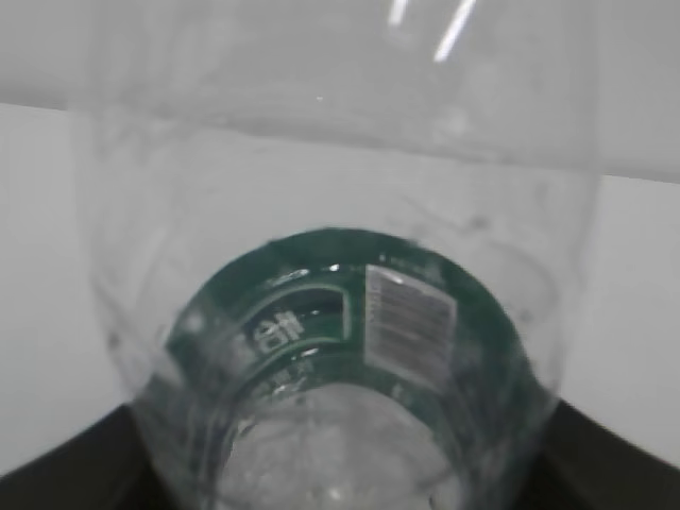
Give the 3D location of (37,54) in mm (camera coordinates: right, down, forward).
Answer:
(-217, -129, 374)

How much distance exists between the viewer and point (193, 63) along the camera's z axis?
0.369m

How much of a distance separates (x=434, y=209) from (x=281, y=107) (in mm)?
146

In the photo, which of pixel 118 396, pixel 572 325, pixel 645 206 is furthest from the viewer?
pixel 645 206

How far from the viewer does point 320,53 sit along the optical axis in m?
0.359

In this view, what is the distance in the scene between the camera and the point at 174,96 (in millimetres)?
382

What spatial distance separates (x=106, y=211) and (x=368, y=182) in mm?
153

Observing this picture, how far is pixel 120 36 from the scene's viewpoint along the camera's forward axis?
1.188 ft

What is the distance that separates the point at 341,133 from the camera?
0.391 m

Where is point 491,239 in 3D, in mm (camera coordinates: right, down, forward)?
(83, 2, 290)

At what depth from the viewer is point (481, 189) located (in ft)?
1.093

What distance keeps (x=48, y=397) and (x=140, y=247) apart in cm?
9.3

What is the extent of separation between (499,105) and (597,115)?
68 millimetres

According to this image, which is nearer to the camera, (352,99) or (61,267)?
(61,267)

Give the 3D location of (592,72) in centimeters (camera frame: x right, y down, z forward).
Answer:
(16.7, -10.9, 35.2)

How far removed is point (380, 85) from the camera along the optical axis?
36.8 cm

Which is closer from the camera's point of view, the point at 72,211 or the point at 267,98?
the point at 72,211

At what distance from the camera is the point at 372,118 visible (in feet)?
1.258

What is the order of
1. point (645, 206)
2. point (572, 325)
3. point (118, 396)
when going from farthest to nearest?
point (645, 206), point (572, 325), point (118, 396)

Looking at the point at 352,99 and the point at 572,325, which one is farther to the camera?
the point at 352,99

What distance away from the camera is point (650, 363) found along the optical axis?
0.222 metres

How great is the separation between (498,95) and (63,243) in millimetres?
287

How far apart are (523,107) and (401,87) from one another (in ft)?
0.287
